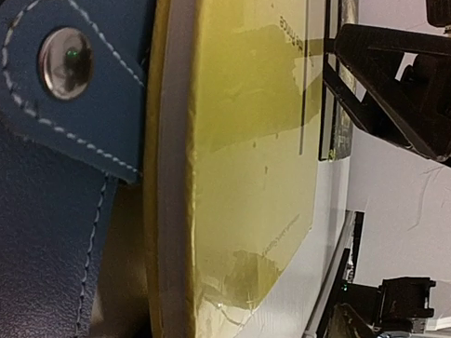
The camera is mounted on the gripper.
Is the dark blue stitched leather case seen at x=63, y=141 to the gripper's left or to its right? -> left
